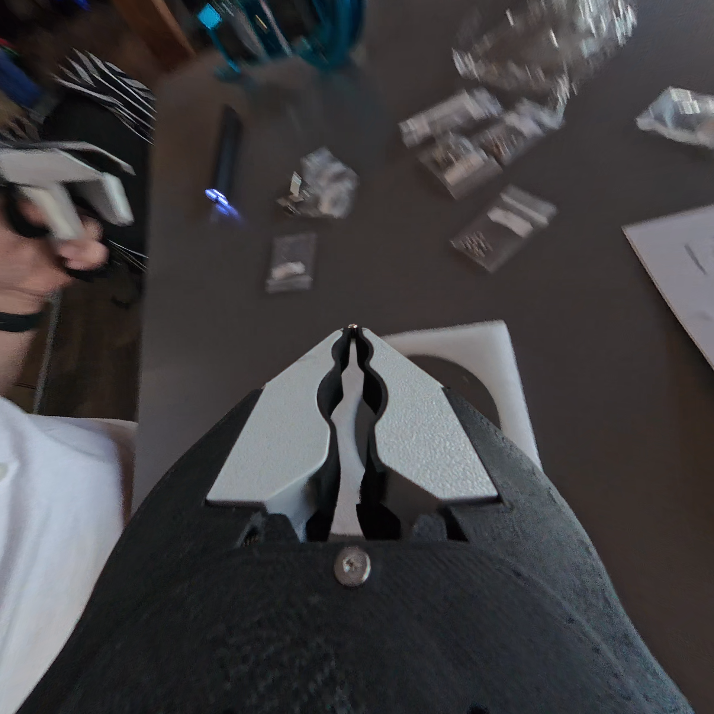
Q1. From where this photo was taken, how far away is the spot at column 550, row 272, in inches? A rough figure will do. Tell me briefly.
A1. Approximately 8 inches.

Q2. Is the spot at column 518, row 26 further back in the scene than the spot at column 712, row 404? Return a boolean.
A2. True

Q3. The spot at column 277, row 344 — depth, in inches? A rough figure will do. Tell me briefly.
A3. I'd estimate 10 inches.

